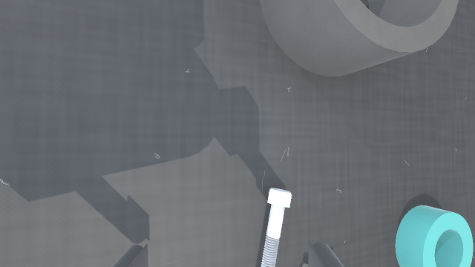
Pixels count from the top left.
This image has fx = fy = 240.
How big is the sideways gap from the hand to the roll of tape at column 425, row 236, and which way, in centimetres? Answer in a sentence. With respect to the gripper tips, the lateral displacement of the roll of tape at column 425, row 236 is 13.1 cm to the right.
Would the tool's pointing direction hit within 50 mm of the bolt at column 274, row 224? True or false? true
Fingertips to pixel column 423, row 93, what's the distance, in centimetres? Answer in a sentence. From the end effector fingertips to pixel column 423, row 93 it is 19.6 cm.
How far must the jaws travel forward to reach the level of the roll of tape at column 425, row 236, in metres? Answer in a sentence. The approach-axis offset between the TCP and the roll of tape at column 425, row 236 is 0.058 m.
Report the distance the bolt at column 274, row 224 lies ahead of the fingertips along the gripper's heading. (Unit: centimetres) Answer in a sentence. The axial distance from the jaws to the bolt at column 274, row 224 is 2.9 cm.
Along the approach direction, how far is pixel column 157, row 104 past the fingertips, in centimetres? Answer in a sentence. Along the gripper's pointing direction, pixel column 157, row 104 lies ahead of the fingertips by 2.0 cm.
